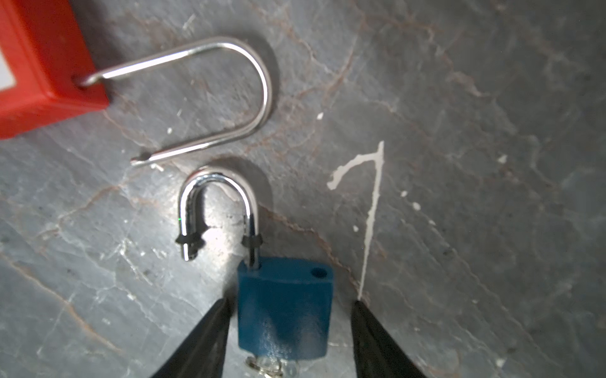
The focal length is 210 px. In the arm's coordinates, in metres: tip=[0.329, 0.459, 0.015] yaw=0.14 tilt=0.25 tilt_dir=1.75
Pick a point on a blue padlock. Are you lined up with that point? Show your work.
Blue padlock: pixel (285, 327)
Going straight down, the gripper lands at: (288, 310)
Error right in the image: about -0.001 m
Error up in the image: about 0.002 m
Image right, in the arm's axes = (cos(yaw), sin(yaw)) = (cos(0.14), sin(0.14)) = (0.990, 0.140)
Image up, in the arm's axes = (-sin(yaw), cos(yaw)) = (-0.140, 0.990)
Move = error right * image right + error up * image up = -0.001 * (0.990, 0.140) + 0.002 * (-0.140, 0.990) = (-0.001, 0.002) m
Target = tip + move = (0.329, 0.459) + (-0.001, 0.002) = (0.328, 0.461) m
Length of the move = sqrt((-0.001)^2 + 0.002^2) = 0.002 m
Lined up (within 0.02 m)? 0.002 < 0.02, so yes
